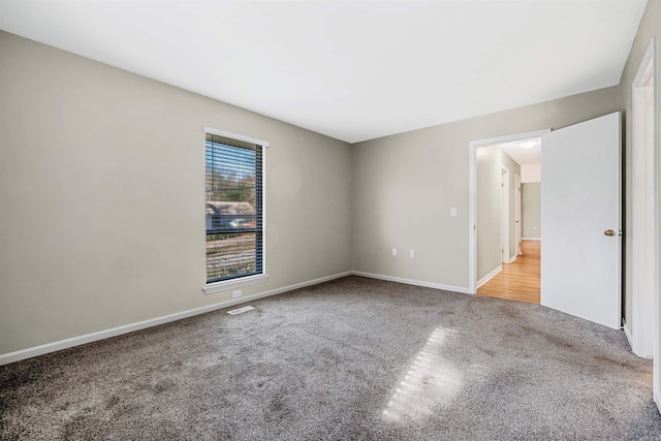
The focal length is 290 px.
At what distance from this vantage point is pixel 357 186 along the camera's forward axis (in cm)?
541

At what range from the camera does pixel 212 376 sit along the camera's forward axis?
6.61 ft

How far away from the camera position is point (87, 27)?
215 centimetres

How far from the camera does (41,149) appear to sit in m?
2.32

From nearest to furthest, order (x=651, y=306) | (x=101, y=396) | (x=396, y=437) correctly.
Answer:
1. (x=396, y=437)
2. (x=101, y=396)
3. (x=651, y=306)

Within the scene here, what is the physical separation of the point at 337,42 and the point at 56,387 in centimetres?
316

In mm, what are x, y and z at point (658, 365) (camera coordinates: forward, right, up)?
(1655, 1884, -831)

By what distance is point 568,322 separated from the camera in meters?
2.97

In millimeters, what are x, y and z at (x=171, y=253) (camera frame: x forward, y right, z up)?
(3062, -1685, -351)

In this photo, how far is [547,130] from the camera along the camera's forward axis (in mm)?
3484

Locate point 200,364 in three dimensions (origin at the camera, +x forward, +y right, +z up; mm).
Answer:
(2188, -984, -1090)

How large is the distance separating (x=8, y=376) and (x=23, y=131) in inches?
70.8

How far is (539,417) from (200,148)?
3675 mm

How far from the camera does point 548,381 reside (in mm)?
1920

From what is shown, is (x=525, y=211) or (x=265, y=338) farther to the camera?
(x=525, y=211)

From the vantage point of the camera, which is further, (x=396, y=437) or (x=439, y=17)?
(x=439, y=17)

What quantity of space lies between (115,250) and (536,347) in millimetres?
3821

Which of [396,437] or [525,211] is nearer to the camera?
[396,437]

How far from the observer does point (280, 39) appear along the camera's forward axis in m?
2.26

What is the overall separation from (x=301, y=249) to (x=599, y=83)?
406 cm

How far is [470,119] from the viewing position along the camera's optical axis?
13.4 ft

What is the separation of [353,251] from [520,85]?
3525mm

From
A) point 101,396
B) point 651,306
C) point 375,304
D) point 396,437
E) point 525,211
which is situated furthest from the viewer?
point 525,211
